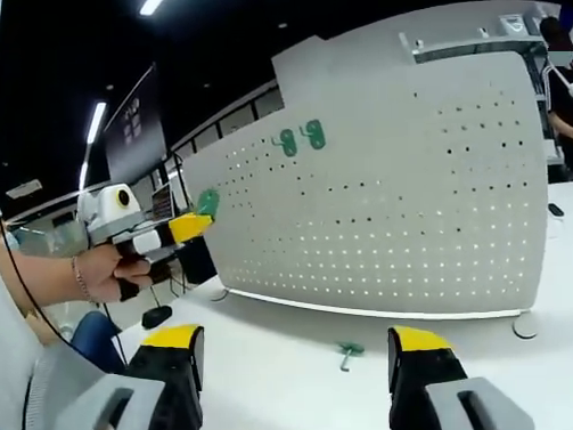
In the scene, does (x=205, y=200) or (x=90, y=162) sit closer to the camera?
(x=205, y=200)

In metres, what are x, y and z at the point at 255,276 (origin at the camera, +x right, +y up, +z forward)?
(-0.071, -0.141, 0.538)

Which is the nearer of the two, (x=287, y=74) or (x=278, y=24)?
(x=278, y=24)

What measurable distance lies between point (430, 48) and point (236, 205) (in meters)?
2.170

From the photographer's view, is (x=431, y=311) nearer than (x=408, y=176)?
No

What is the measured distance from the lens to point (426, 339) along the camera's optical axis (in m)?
0.073

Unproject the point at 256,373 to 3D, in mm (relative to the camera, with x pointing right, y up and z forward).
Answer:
(-47, -246, 315)

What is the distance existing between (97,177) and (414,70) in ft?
20.753

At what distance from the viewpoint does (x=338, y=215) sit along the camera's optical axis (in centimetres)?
36.4

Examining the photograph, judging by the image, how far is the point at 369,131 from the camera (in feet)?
0.968

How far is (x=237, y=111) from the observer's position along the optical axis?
13.420ft

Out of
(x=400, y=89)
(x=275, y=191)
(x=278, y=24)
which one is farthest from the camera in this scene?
(x=278, y=24)

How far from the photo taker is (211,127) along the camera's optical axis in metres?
4.506

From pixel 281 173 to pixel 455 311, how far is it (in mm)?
368

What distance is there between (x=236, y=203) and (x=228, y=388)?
0.353 meters

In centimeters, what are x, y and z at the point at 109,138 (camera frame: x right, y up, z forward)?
(-85.1, 36.8, 88.9)

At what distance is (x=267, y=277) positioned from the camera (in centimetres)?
51.3

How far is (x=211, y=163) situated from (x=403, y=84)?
1.347 ft

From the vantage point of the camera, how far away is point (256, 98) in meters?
3.783

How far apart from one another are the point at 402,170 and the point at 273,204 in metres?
0.233

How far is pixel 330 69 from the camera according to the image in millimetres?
2438

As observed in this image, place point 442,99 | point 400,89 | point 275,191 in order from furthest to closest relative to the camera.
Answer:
point 275,191 → point 400,89 → point 442,99

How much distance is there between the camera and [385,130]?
28.2 cm
